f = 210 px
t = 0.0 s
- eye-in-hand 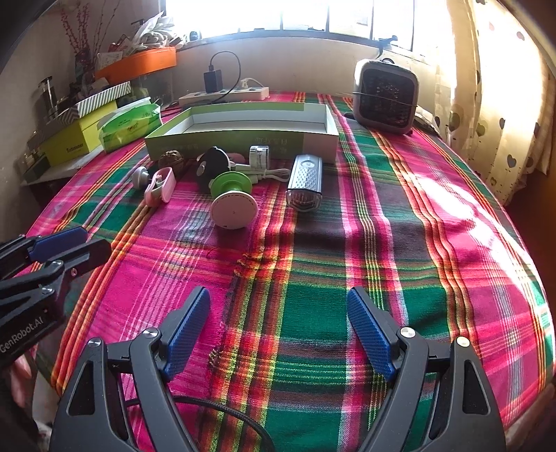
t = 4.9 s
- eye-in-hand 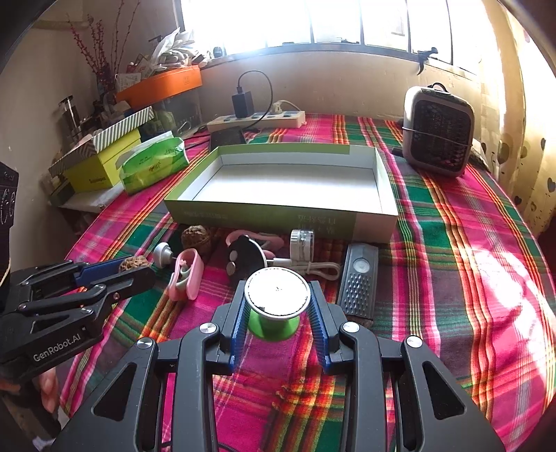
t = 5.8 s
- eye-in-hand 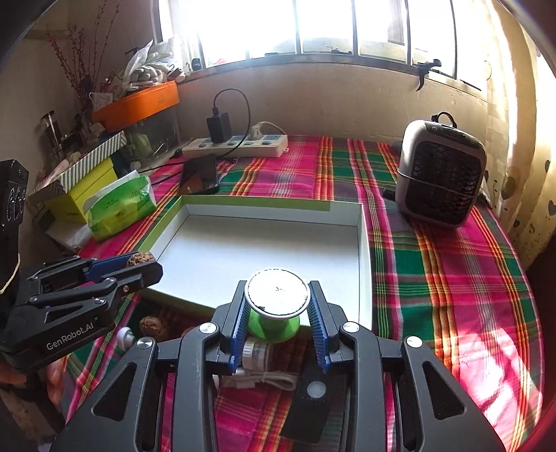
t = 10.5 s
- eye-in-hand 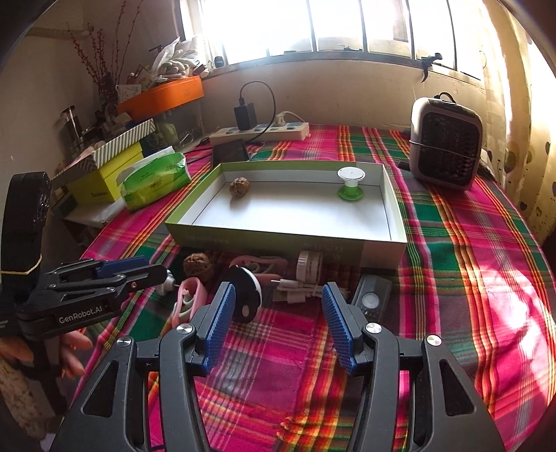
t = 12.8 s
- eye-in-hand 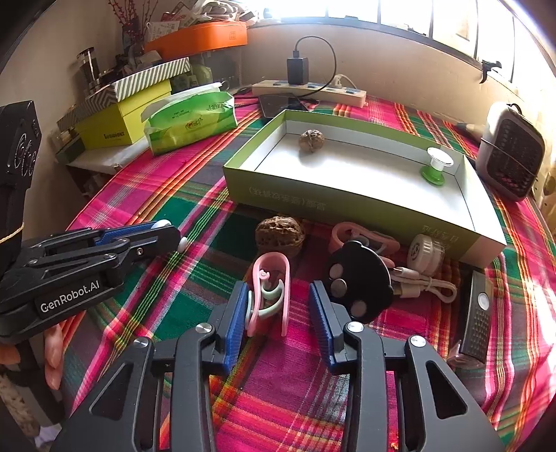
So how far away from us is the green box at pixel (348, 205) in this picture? approx. 136 mm
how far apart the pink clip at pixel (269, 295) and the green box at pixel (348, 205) approx. 76 mm
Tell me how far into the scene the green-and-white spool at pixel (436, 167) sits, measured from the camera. approx. 176 mm
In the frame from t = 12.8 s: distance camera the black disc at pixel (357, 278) approx. 107 mm
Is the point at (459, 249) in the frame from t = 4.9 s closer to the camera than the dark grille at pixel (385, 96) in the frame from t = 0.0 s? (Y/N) Y
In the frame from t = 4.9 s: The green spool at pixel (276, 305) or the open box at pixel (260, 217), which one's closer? the green spool
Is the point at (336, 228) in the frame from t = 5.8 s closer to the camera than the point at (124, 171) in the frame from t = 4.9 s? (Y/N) Y
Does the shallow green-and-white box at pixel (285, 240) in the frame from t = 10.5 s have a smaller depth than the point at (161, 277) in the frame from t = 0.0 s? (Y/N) N
